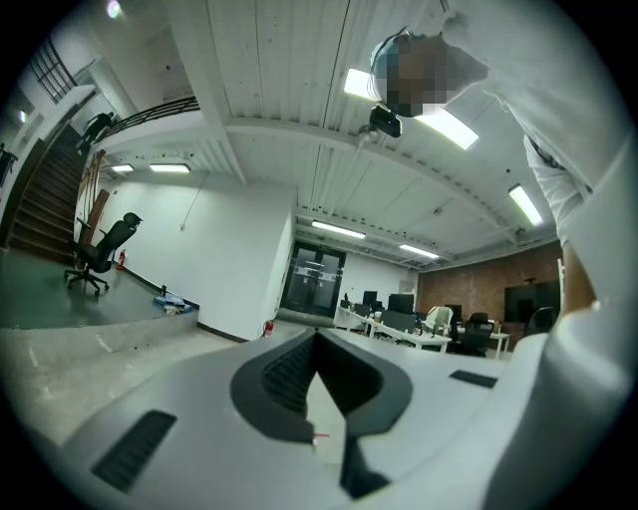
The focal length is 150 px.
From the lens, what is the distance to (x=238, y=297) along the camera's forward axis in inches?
83.38

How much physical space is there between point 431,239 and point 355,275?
8.097 ft

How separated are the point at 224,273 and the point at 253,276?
18.90 inches

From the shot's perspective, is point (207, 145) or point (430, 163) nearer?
point (430, 163)

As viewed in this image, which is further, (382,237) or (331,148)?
(382,237)

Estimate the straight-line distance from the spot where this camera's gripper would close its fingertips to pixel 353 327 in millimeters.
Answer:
5179

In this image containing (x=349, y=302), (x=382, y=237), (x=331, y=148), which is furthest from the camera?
(x=349, y=302)

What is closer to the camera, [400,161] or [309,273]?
[400,161]

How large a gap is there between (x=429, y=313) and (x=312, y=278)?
10.688 feet

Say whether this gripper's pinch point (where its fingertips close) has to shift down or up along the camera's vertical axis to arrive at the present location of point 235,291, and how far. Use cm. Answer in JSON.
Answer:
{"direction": "down", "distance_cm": 50.3}

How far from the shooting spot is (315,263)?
4773 millimetres

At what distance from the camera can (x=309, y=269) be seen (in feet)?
15.446

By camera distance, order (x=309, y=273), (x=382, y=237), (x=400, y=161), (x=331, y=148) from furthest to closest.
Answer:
(x=309, y=273), (x=382, y=237), (x=331, y=148), (x=400, y=161)

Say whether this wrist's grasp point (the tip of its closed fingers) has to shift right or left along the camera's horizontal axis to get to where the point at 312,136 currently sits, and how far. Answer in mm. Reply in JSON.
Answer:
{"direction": "left", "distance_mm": 73}

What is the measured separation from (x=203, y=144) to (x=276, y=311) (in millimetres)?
4222

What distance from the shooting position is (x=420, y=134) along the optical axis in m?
1.190

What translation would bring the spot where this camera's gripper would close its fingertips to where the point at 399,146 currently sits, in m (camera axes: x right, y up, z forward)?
(0.948, 1.344, 1.321)

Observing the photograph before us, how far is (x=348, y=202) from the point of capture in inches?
110.99

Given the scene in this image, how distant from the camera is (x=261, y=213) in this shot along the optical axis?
243.1 cm

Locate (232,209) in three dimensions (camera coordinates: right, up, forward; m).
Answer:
(-1.493, 0.801, 2.361)

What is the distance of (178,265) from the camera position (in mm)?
2040

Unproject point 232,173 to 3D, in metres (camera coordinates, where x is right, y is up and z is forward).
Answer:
(-1.654, 1.582, 2.472)

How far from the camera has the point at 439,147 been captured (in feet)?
4.046

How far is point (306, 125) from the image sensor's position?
1402mm

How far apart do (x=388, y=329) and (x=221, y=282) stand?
8.549ft

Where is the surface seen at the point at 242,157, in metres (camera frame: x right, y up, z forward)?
(-1.230, 1.592, 2.047)

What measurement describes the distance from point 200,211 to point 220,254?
37.59 inches
